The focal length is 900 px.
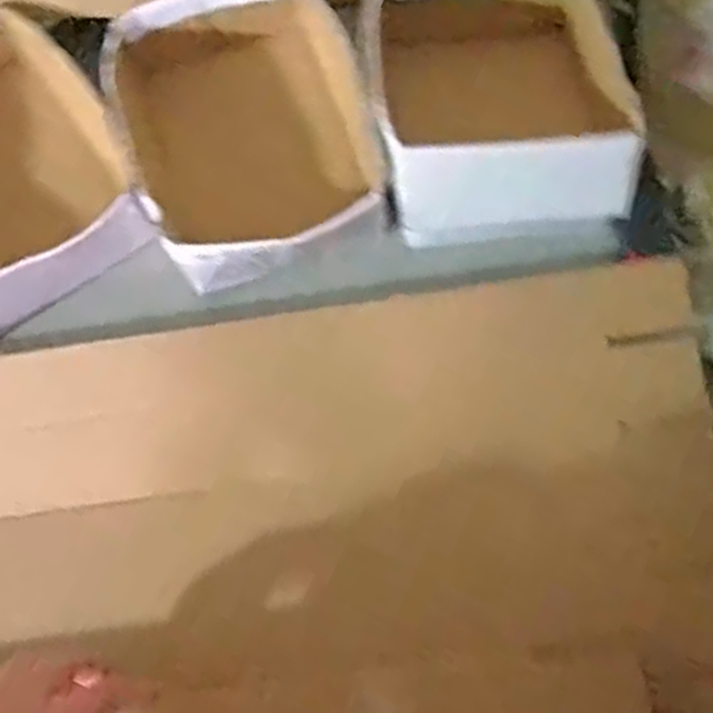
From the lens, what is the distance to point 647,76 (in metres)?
0.72

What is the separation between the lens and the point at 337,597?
2.029 feet

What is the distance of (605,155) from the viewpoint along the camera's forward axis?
0.56 m

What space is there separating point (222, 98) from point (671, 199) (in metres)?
0.38

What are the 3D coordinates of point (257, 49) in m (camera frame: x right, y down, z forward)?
(-0.083, -0.257, 0.736)

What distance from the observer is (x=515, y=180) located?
1.927 ft

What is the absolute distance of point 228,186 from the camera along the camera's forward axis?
754 mm

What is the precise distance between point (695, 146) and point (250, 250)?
35.9cm

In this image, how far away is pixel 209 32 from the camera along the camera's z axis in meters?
0.74

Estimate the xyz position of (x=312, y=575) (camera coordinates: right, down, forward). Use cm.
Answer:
(-2.9, 14.6, 62.8)

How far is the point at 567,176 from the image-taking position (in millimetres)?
583

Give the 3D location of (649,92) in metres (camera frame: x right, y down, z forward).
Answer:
(0.241, -0.218, 0.722)

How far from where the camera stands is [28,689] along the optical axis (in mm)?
525

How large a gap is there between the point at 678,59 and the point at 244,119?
14.08 inches

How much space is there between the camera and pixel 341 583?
624 mm
